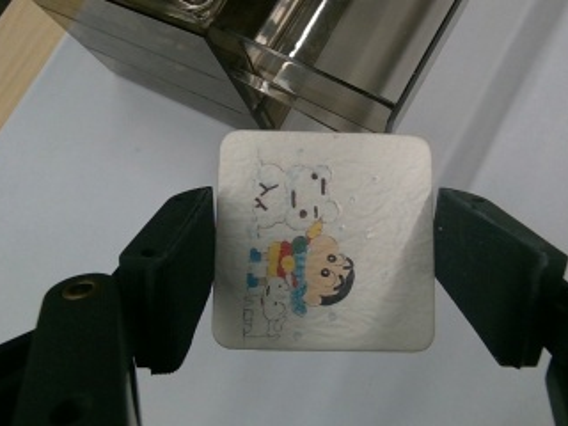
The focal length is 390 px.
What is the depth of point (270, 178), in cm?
10.2
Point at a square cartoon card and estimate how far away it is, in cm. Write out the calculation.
Location: (323, 279)
Endpoints: (218, 239), (432, 242)
Apparent span = √((432 − 218)² + (242 − 239)²) = 214 px
Real span ≈ 5.6 cm
Depth = focal length × real span / apparent span = 390 × 5.6 / 214 = 10.2 cm
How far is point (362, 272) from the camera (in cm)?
9.9
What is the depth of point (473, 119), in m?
0.214
